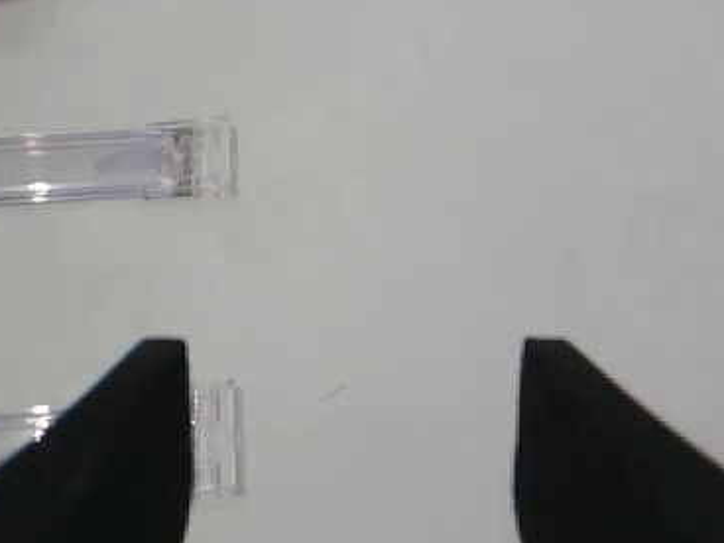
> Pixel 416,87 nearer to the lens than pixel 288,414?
Nope
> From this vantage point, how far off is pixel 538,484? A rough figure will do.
Its depth is about 11cm.
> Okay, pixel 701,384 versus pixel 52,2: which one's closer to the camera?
Pixel 701,384, I think.
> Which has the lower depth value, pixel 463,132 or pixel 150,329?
pixel 150,329
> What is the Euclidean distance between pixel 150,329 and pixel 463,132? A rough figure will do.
My estimate is 16cm.
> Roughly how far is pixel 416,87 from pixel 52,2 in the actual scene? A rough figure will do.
Around 18cm, point to point.
